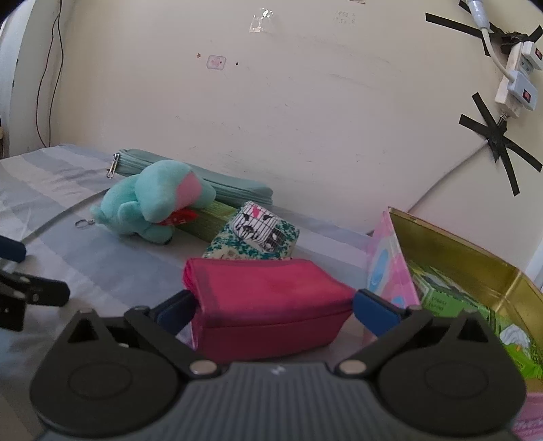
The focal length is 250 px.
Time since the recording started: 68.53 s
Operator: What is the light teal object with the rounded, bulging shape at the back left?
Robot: It looks like a soft toy
Operator: What is the distance between the camera and the spot at column 390, row 258?
Robot: ~21.0 cm
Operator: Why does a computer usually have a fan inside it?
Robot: The fan moves air over the hot parts to keep them from overheating.
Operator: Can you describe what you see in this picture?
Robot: Black gripper fingers are around a dark pink wallet-like item on a grey cloth surface, with a teal soft toy, a small patterned pouch and an open pink-sided box nearby, and a pale wall behind.
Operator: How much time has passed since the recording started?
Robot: 68.53 seconds
Operator: Could you estimate how far the pink wallet at column 267, row 291 is from the camera?
Robot: ~13.4 cm
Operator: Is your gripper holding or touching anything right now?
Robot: The black gripper fingers are on either side of a dark pink wallet-like item and seem to be touching or gripping it.
